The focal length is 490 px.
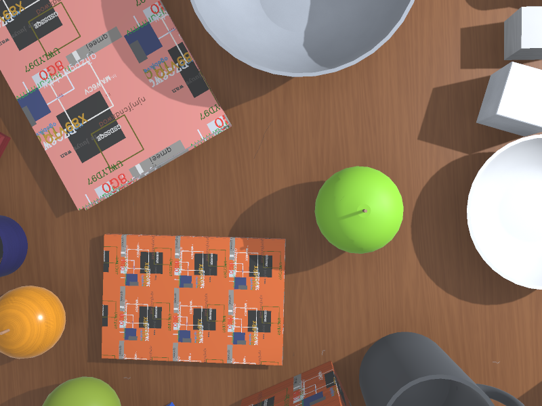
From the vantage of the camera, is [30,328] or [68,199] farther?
[68,199]

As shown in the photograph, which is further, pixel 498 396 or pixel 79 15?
pixel 79 15

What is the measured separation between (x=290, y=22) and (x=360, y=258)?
23.0cm

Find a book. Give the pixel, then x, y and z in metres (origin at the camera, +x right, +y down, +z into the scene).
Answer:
(193,298), at (-0.072, 0.089, 0.458)

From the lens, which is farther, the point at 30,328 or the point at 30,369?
the point at 30,369

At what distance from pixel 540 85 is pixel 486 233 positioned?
5.25 inches

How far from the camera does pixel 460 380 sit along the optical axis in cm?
34.5

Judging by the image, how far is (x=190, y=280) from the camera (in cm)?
45.8

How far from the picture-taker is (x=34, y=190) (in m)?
0.476

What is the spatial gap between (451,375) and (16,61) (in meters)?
0.458

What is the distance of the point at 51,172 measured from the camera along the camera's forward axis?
0.475m

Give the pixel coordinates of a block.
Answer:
(513,100)

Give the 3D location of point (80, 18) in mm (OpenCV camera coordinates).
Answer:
(-176, -171, 456)

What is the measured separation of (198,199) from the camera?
46.8 centimetres

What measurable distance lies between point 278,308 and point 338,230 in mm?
104

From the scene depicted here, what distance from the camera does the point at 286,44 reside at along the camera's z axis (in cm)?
45.5

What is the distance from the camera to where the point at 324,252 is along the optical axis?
1.515 ft

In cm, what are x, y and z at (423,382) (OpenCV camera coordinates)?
(14.1, 16.6, 45.4)

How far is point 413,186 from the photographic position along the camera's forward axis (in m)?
0.457
